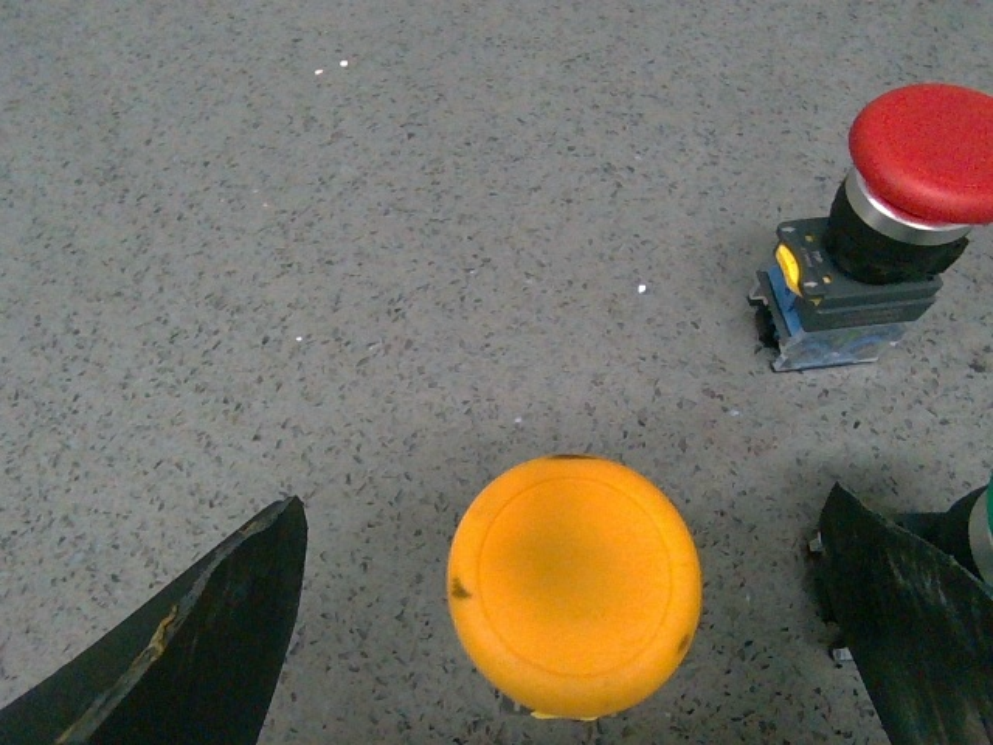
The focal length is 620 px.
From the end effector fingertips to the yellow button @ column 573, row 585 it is 1.8 cm.
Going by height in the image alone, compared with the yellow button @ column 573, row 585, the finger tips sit higher.
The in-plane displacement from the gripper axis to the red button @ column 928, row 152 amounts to 8.1 cm to the right and 4.4 cm up.
